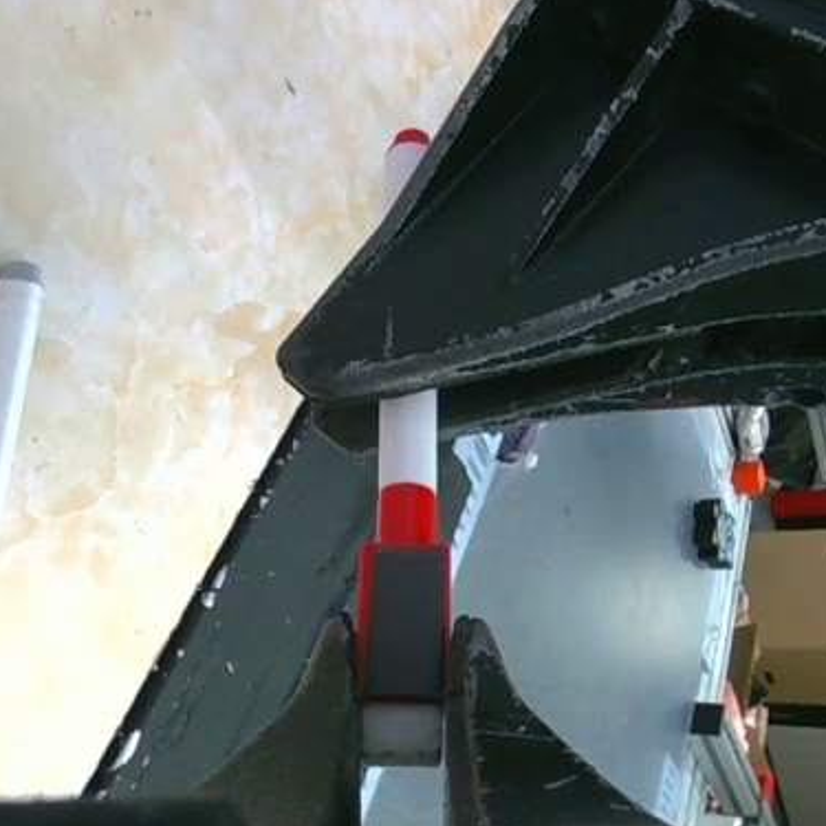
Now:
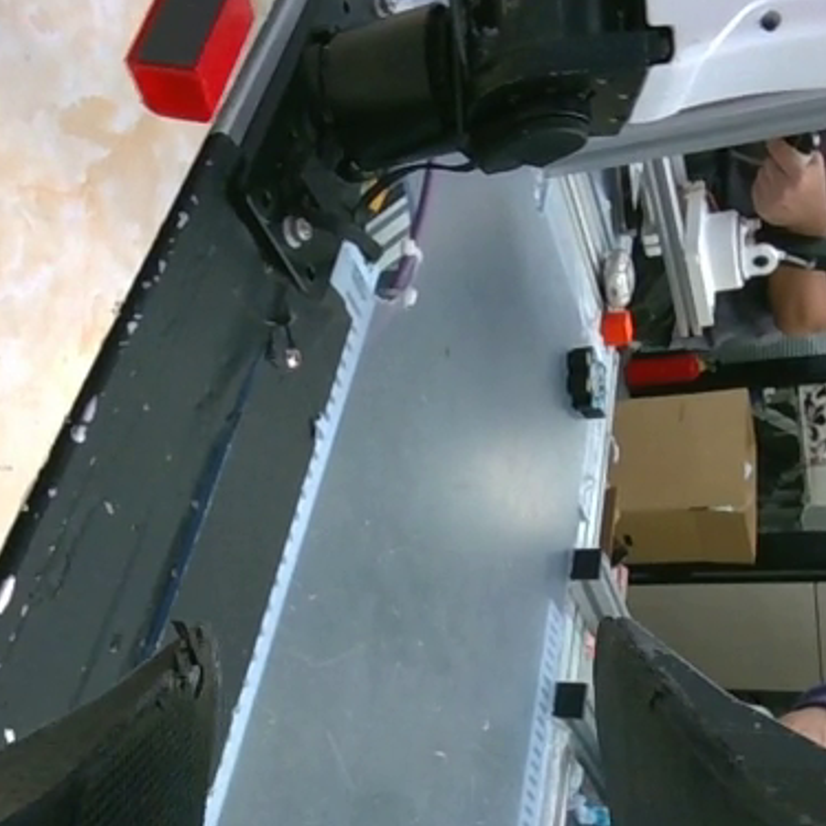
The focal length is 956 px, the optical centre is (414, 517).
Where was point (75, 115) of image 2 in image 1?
[229, 319]
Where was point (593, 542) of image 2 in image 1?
[716, 696]
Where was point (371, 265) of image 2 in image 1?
[493, 431]
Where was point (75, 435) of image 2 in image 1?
[205, 600]
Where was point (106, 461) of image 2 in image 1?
[231, 624]
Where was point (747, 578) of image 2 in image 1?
out of view
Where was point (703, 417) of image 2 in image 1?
out of view
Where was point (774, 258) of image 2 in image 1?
out of view
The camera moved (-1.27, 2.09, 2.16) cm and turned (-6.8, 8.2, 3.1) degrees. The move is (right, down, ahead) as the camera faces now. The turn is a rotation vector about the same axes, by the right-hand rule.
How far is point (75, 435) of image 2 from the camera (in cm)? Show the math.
In image 1: (205, 600)
Lens distortion: small
Without the rotation = (205, 600) rotated by (6.8, -8.2, -3.1) degrees = (59, 503)
Parallax in y = 503 - 435 = 68 px
Pixels from centre = 503 - 517 = -14 px
Depth = (focal length · move down - pixels from centre · move ahead) / parallax = (956 · 2.09 - (-14) · 2.16) / 68 = (1998.04 - (-30.24)) / 68 = 2028.28 / 68 = 29.8 cm
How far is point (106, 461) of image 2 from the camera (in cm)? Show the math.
In image 1: (231, 624)
Lens distortion: small
Without the rotation = (231, 624) rotated by (6.8, -8.2, -3.1) degrees = (89, 526)
Parallax in y = 526 - 461 = 65 px
Pixels from centre = 526 - 517 = 9 px
Depth = (focal length · move down - pixels from centre · move ahead) / parallax = (956 · 2.09 - 9 · 2.16) / 65 = (1998.04 - 19.44) / 65 = 1978.6 / 65 = 30.4 cm
